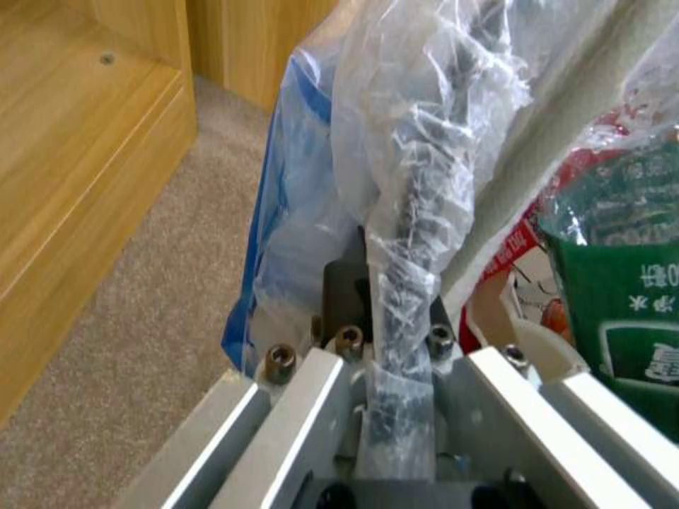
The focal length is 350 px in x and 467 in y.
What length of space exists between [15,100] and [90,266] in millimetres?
138

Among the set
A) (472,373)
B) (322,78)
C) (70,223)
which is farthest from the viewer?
(70,223)

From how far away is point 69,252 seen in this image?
31.2 cm

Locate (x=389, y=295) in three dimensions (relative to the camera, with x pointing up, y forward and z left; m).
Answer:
(-0.008, 0.104, -0.016)

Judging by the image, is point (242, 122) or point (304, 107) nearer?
point (304, 107)

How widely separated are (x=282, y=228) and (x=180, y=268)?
0.914 ft

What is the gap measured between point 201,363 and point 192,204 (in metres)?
0.16

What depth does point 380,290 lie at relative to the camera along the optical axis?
0.10 metres

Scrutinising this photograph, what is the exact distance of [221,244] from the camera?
0.42 m

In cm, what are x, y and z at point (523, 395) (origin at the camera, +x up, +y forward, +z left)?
(-2.3, 7.5, -4.1)

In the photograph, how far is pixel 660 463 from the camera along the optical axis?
61 mm

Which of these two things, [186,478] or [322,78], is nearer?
[186,478]

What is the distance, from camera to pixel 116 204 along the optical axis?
357 mm

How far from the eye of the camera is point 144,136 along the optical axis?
369 millimetres

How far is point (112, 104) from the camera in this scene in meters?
0.36

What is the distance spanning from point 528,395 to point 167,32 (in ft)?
1.45

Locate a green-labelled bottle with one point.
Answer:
(622,297)

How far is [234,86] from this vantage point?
52.5cm
